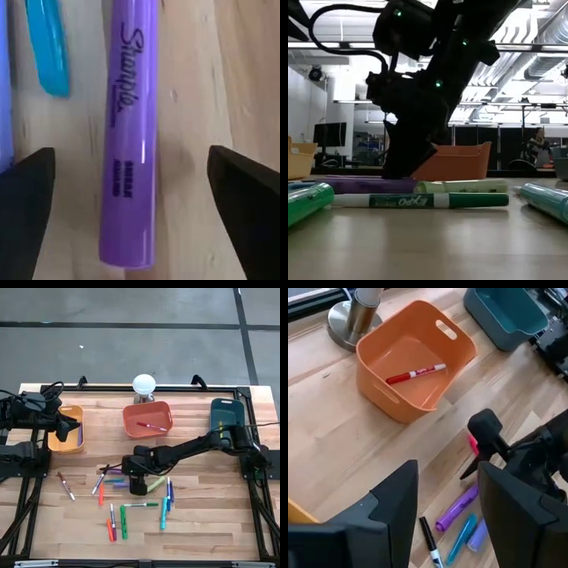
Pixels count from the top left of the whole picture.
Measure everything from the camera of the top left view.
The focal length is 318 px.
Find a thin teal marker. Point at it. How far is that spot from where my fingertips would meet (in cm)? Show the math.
Where the fingertips would meet: at (136, 158), depth ≈ 10.9 cm
Thin teal marker: at (43, 17), depth ≈ 10.7 cm
Forward = object depth - fingertip depth = 10.7 - 10.9 = -0.2 cm
Right of the fingertips ≈ -3.2 cm
Down from the fingertips ≈ -4.8 cm
Total distance = √(forward² + right² + down²) = √((-0.2)² + (-3.2)² + (-4.8)²) = 5.8 cm
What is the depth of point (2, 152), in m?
0.098
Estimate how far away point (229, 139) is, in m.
0.113
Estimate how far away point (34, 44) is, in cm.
10.7
